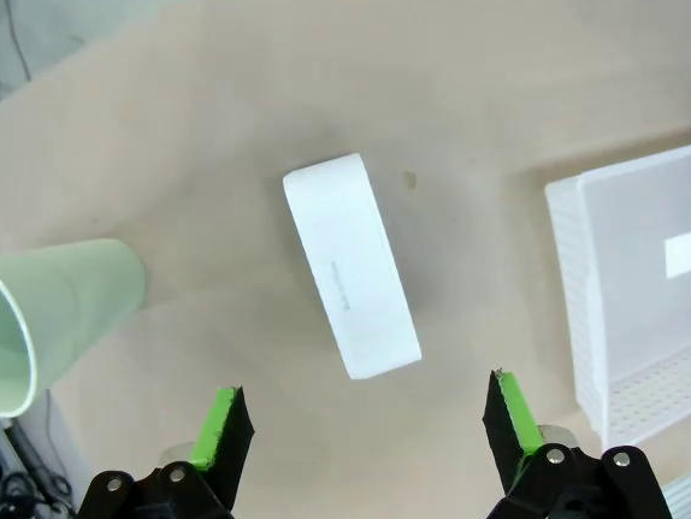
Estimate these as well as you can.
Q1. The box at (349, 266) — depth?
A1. About 247 millimetres

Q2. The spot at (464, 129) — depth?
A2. About 300 millimetres

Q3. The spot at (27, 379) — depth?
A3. About 205 millimetres

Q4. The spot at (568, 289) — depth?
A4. About 307 millimetres

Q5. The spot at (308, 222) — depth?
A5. About 243 millimetres

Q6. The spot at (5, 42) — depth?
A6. About 1099 millimetres

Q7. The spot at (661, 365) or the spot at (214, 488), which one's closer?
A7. The spot at (214, 488)

